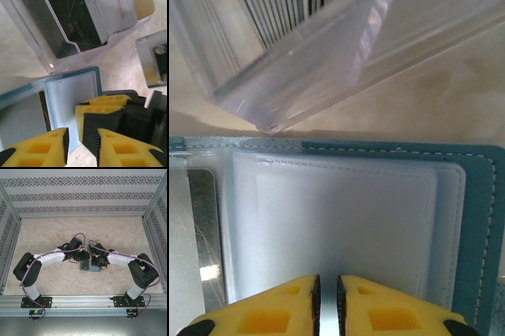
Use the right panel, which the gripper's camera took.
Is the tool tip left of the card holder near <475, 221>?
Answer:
Yes
